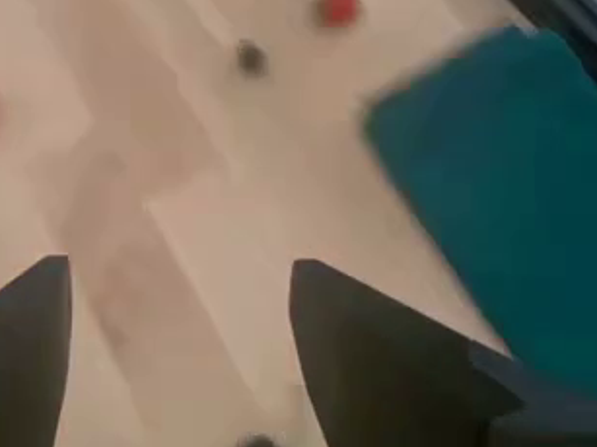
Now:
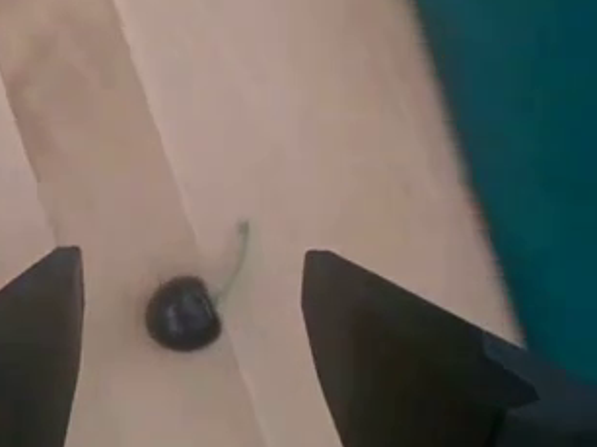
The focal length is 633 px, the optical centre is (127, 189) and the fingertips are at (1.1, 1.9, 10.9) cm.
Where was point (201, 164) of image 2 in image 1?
[249, 339]
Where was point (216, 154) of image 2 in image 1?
[260, 329]
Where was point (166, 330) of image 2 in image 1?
out of view
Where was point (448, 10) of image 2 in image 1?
[424, 186]
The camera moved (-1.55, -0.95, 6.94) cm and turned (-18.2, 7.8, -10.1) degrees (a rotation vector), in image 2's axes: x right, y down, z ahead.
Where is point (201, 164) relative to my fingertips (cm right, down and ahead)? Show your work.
In image 1: (249, 339)
Lens distortion: small
With the camera's turn undone = (249, 339) rotated by (18.2, -7.8, 10.1) degrees = (150, 146)
Disparity in x = 150 − 201 = -51 px
Pixels from centre = 150 − 127 = 23 px
Depth = (focal length × move right − pixels from centre × move ahead) ÷ disparity = (633 × (-1.55) − 23 × 6.94) ÷ (-51) = (-981.15 − 159.62) ÷ (-51) = -1140.77 ÷ (-51) = 22.4 cm
Right of the camera = (x − centre x) × depth ÷ focal length = (201 − 127) × 22.4 ÷ 633 = 2.6 cm
Down from the camera = (y − centre y) × depth ÷ focal length = (164 − 189) × 22.4 ÷ 633 = -0.9 cm
Offset = (right, down, depth) − fingertips = (2.6, -0.9, 22.4) − (1.1, 1.9, 10.9) = (1.5, -2.8, 11.5) cm
Between the fingers? no
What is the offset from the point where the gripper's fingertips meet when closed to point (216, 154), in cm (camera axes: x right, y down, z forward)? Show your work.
In image 1: (260, 329)
Lens distortion: small
With the camera's turn undone = (260, 329) rotated by (18.2, -7.8, 10.1) degrees = (162, 138)
Disparity in x = 162 − 216 = -54 px
Pixels from centre = 162 − 127 = 35 px
Depth = (focal length × move right − pixels from centre × move ahead) ÷ disparity = (633 × (-1.55) − 35 × 6.94) ÷ (-54) = (-981.15 − 242.9) ÷ (-54) = -1224.05 ÷ (-54) = 22.7 cm
Right of the camera = (x − centre x) × depth ÷ focal length = (216 − 127) × 22.7 ÷ 633 = 3.2 cm
Down from the camera = (y − centre y) × depth ÷ focal length = (154 − 189) × 22.7 ÷ 633 = -1.3 cm
Offset = (right, down, depth) − fingertips = (3.2, -1.3, 22.7) − (1.1, 1.9, 10.9) = (2.1, -3.2, 11.8) cm
Between the fingers? no
